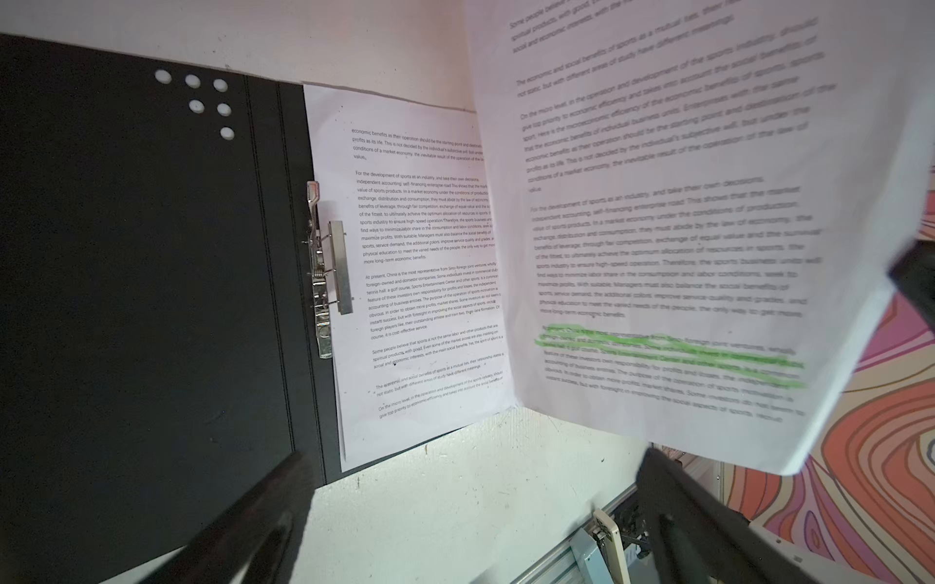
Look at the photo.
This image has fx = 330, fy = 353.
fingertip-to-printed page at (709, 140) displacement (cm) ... right: 11.5, up: 7.6, forward: 10.4
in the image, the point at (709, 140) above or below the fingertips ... above
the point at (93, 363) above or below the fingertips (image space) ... above
